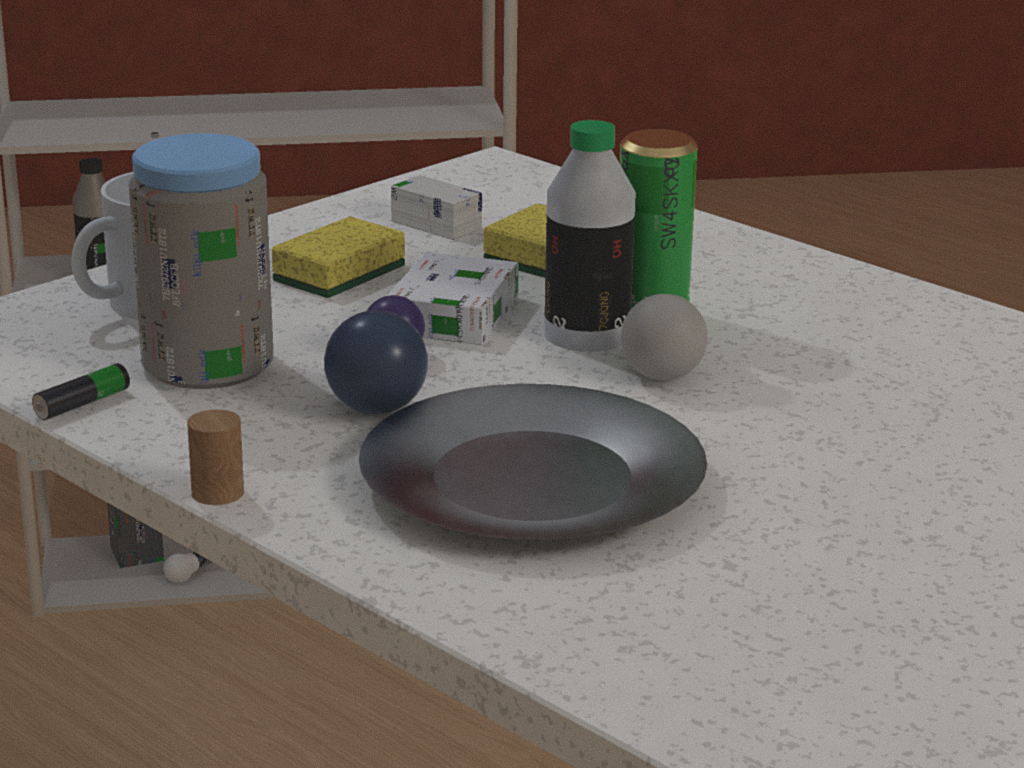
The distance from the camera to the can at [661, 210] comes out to 1.40 m.
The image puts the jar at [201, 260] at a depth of 1.30 m.
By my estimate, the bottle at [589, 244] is 1.37 m from the camera.
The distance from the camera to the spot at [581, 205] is 1.36 m.
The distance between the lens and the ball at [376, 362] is 1.27 m.
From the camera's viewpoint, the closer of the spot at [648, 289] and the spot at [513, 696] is the spot at [513, 696].
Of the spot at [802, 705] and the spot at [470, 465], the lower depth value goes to the spot at [802, 705].
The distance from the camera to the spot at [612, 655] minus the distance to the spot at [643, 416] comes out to -0.23 m.
